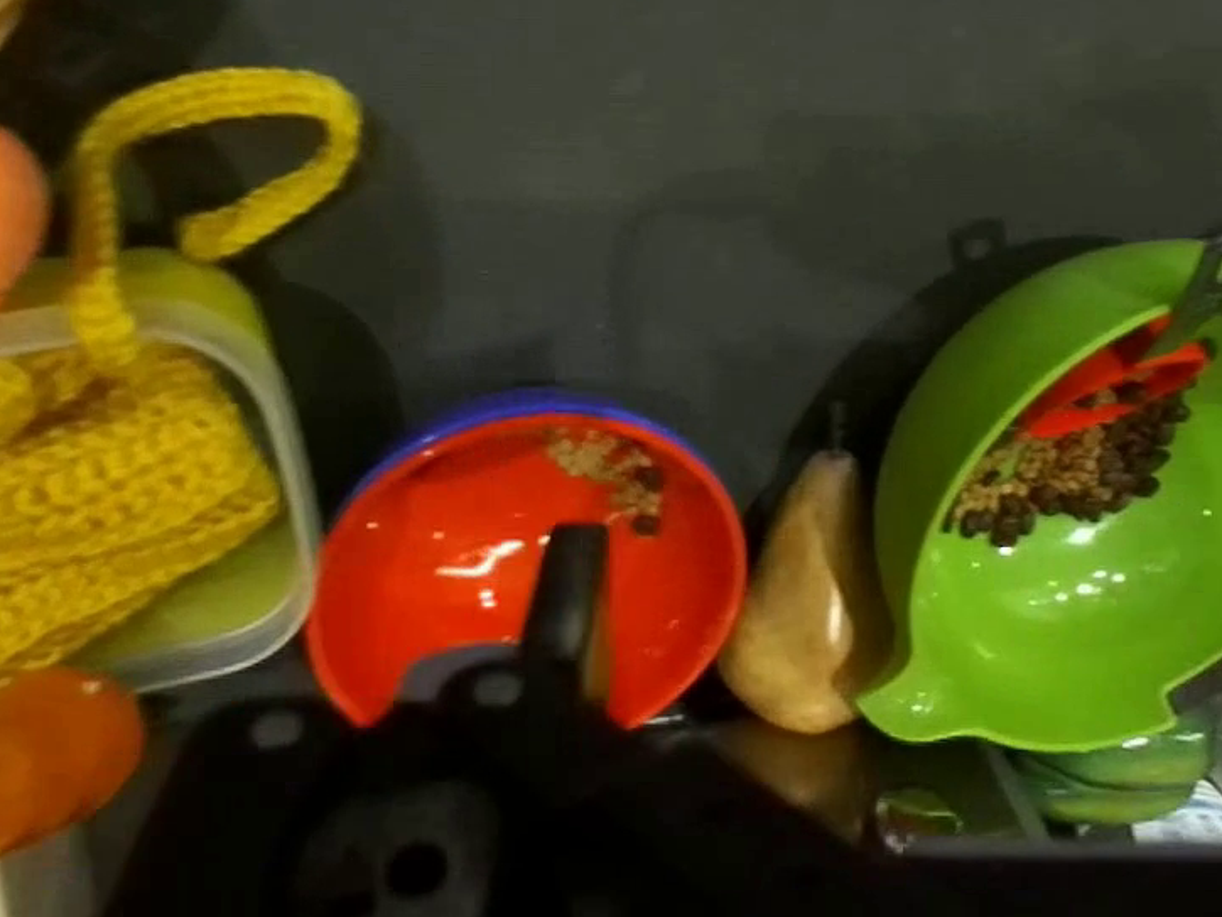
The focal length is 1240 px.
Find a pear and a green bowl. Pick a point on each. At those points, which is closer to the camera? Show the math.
Pear: at (804, 652), depth ~ 43.4 cm
Green bowl: at (1059, 627), depth ~ 48.5 cm
Comparison: 43.4 < 48.5
Closer: pear
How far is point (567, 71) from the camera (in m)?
0.358
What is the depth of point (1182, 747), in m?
0.493
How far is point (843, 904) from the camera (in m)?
0.081
